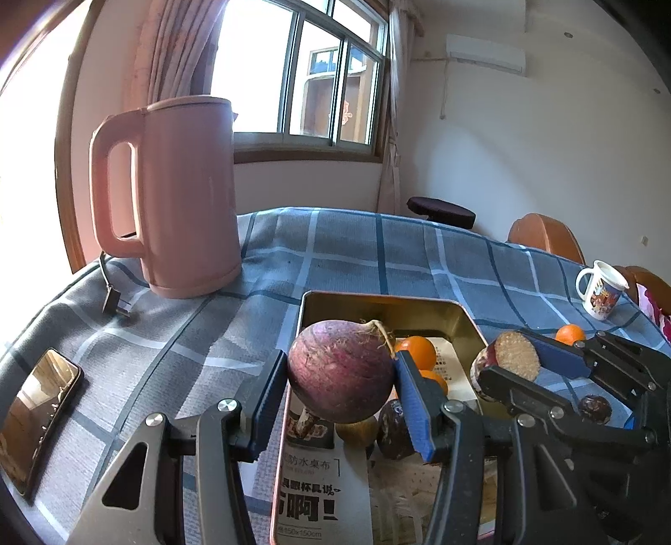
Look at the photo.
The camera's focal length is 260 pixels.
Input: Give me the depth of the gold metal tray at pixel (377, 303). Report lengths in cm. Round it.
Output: roughly 23 cm
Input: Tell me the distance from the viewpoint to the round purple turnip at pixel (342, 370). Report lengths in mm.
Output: roughly 96 mm
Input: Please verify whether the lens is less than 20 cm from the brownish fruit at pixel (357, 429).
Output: yes
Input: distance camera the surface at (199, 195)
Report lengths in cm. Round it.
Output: roughly 24 cm
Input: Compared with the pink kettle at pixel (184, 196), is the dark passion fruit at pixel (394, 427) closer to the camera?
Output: yes
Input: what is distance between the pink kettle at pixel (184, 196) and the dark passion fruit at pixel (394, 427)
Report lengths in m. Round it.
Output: roughly 0.28 m
